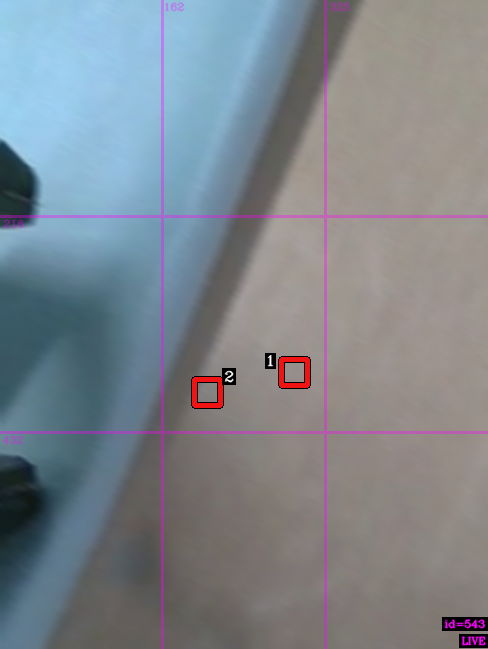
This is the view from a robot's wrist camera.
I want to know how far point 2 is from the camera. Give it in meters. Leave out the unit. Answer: 0.098
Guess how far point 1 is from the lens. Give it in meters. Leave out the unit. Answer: 0.097
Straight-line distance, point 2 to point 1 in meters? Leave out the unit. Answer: 0.010
